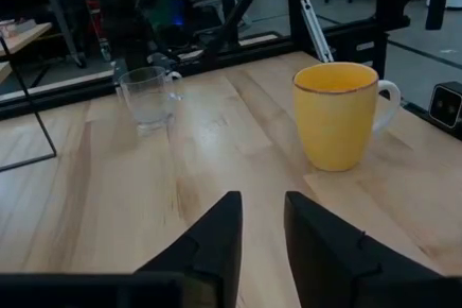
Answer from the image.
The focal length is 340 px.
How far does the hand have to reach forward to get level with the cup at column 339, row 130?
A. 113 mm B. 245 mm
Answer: B.
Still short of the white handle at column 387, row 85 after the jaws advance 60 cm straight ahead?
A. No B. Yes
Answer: A.
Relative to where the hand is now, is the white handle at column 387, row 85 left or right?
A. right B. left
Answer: A.
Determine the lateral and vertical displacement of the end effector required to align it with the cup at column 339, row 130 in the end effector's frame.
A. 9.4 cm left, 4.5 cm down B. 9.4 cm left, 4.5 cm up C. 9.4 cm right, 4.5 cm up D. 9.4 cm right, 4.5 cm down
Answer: D.
